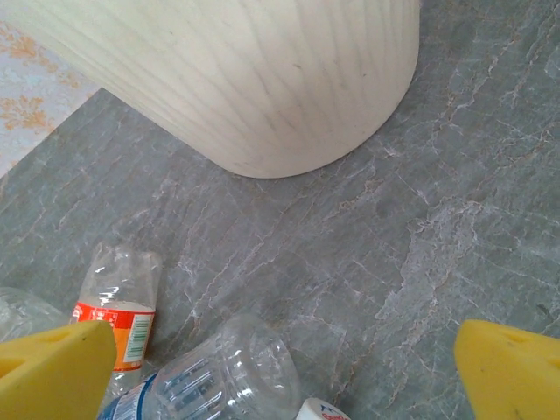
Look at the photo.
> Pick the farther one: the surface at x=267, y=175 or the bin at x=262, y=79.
the surface at x=267, y=175
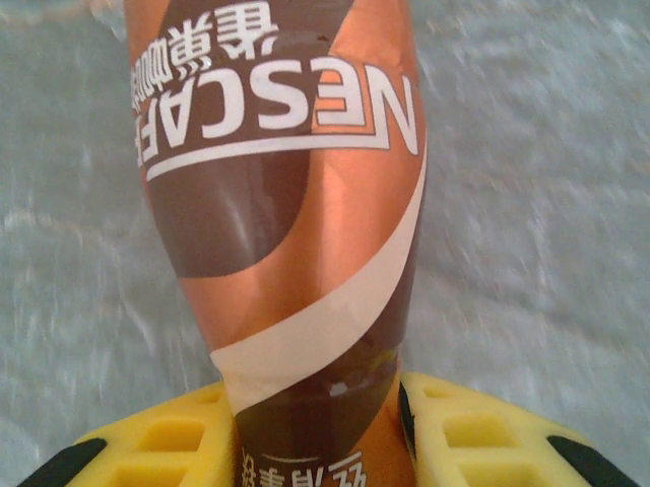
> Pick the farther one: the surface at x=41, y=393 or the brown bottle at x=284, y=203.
the surface at x=41, y=393
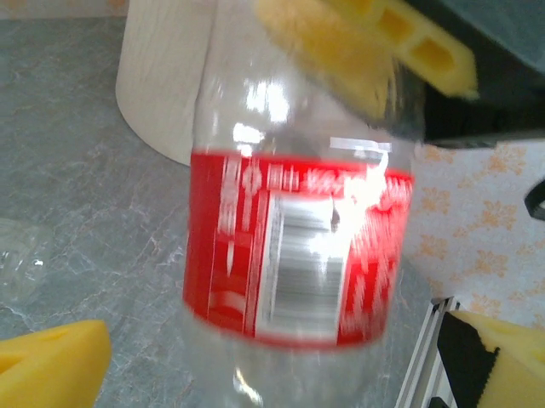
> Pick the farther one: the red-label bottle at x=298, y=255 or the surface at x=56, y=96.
the surface at x=56, y=96
